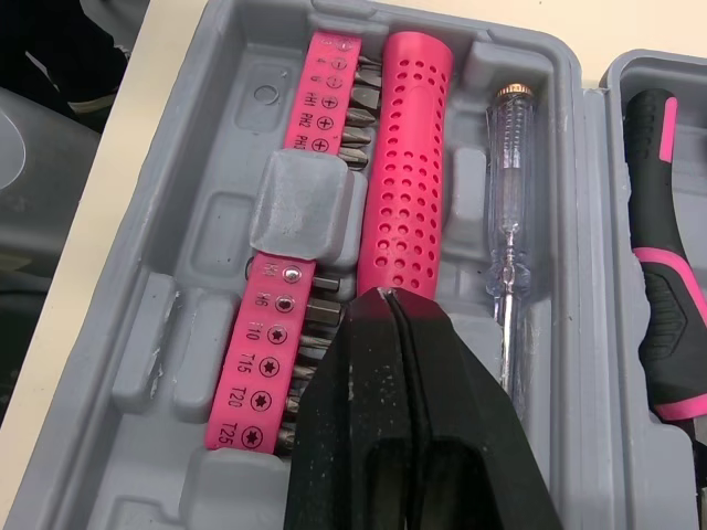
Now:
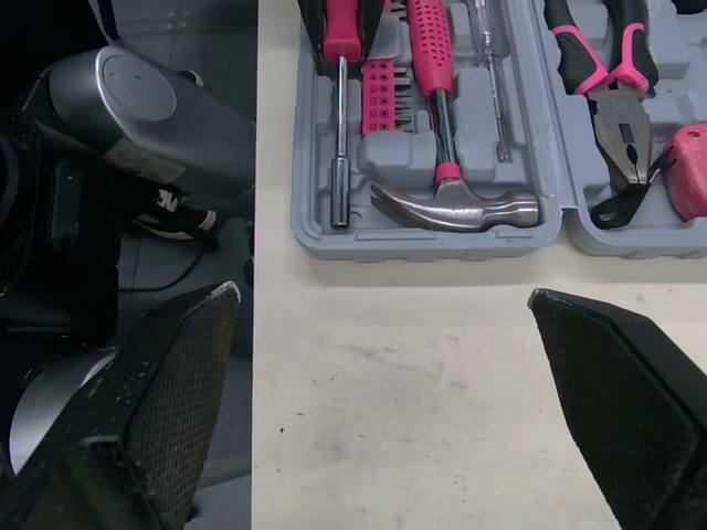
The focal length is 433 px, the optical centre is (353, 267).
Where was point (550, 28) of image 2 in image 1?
[636, 247]
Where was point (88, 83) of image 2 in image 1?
out of view
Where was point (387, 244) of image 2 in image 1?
out of view
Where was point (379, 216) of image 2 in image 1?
out of view
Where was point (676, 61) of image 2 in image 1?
out of view
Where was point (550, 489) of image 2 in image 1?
out of view
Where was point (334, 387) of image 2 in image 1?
out of view
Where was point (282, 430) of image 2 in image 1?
out of view
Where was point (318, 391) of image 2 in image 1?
out of view
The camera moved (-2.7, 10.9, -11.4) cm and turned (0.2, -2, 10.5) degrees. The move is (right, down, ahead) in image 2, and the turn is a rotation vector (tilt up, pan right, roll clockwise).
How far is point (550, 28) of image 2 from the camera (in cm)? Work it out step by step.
Same point in image 1: (636, 247)
Lens distortion: small
With the camera's turn undone = (636, 247) rotated by (-0.2, 2, -10.5) degrees = (649, 194)
Shift in y = 194 - 28 = 166 px
Pixels from centre = 194 - 267 = -73 px
Depth = (focal length * move down - pixels from centre * move ahead) / shift = (433 * 10.9 - (-73) * (-11.4)) / 166 = (4719.7 - 832.2) / 166 = 3887.5 / 166 = 23.4 cm
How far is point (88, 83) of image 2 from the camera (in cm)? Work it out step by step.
Same point in image 1: out of view, so can't triangulate
Estimated depth ≈ 30.0 cm
